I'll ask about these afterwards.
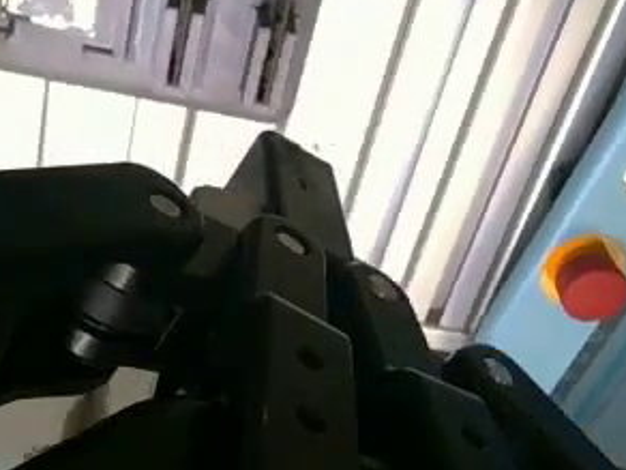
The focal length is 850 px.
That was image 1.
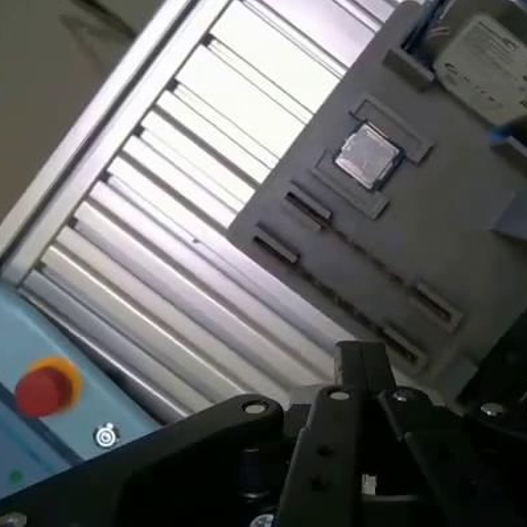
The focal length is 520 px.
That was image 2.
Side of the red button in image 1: right.
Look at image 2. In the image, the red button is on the left.
